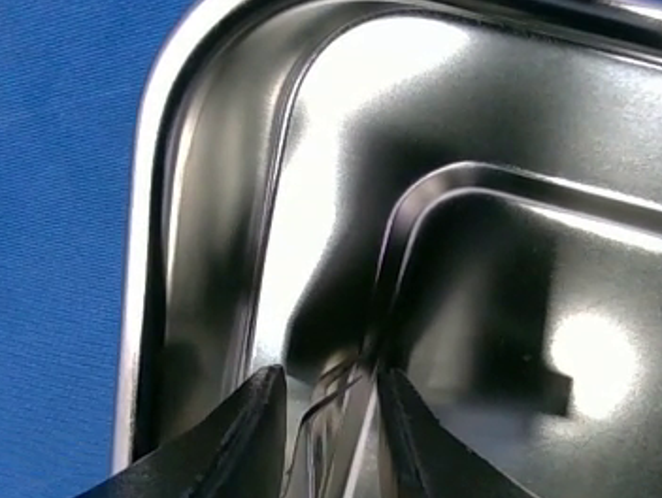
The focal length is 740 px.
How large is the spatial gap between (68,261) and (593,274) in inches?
4.22

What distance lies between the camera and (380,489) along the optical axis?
160 millimetres

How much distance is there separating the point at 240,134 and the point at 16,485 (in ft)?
0.386

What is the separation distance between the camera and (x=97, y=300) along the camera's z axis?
0.162 m

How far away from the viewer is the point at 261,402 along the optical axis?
121 mm

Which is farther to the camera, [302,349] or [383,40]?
[302,349]

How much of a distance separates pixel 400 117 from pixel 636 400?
71 mm

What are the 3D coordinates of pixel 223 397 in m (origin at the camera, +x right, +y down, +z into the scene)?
(-0.023, 0.031, 0.156)

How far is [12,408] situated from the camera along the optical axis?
0.177 meters

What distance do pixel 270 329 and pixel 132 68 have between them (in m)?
0.057

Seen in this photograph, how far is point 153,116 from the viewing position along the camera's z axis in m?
0.097

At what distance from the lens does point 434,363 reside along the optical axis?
147 mm

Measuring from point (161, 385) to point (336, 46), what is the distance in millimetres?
63

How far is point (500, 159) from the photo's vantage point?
13.1cm

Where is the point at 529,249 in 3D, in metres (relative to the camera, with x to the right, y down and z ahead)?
(0.036, 0.000, 0.135)

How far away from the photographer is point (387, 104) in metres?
0.131

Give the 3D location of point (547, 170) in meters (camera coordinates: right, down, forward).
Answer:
(0.038, -0.014, 0.130)

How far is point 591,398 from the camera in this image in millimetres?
143

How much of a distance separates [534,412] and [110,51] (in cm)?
10.8

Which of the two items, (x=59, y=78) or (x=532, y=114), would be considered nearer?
(x=532, y=114)
